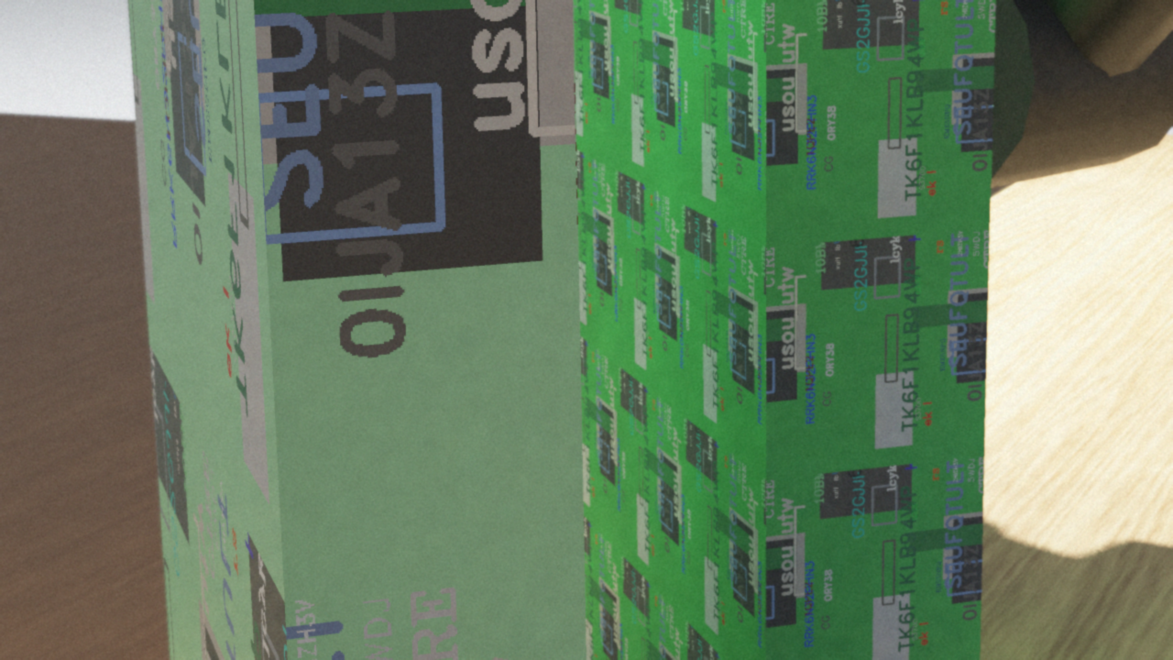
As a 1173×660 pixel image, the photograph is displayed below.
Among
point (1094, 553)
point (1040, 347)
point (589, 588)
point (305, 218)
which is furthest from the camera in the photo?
point (1040, 347)

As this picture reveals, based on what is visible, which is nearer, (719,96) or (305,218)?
(305,218)

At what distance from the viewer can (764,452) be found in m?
0.51

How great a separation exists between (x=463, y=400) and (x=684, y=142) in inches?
6.72

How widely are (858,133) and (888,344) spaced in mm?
48

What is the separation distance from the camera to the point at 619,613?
0.63 m

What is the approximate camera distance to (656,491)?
58.8 cm

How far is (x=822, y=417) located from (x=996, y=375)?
0.48 m

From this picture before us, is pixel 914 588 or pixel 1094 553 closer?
pixel 914 588

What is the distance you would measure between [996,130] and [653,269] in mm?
199

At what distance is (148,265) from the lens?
55.1 cm

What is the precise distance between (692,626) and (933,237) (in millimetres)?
122

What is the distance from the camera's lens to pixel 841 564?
1.708 feet

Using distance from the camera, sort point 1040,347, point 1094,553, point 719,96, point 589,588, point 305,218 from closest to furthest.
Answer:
point 305,218, point 719,96, point 589,588, point 1094,553, point 1040,347

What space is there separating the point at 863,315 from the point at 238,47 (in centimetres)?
17.8

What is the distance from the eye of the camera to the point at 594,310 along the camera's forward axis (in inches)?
24.72

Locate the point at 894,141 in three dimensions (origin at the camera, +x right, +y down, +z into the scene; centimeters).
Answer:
(6.7, -4.1, 50.2)

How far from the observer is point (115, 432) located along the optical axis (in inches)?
130.07

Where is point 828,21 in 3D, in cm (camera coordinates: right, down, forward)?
(5.2, -6.6, 49.1)

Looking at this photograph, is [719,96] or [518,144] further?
[719,96]

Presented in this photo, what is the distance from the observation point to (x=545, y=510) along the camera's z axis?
398 millimetres

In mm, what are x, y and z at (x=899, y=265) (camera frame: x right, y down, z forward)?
(69, -14, 508)

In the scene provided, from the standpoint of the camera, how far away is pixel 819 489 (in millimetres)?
515
